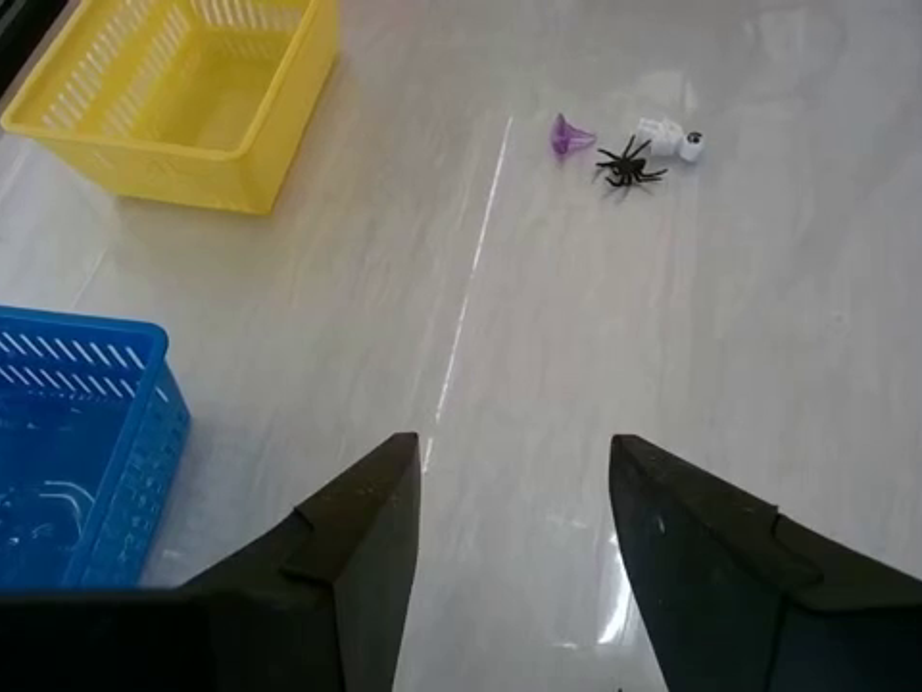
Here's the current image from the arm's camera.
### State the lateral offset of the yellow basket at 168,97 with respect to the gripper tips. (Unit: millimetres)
172 to the left

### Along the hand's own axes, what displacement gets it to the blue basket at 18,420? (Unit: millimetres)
200 to the left, then 62 down, then 140 forward

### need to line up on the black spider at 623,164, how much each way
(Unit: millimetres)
71 to the right, then 38 up

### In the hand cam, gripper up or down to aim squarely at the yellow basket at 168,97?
up

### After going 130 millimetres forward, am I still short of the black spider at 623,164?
yes

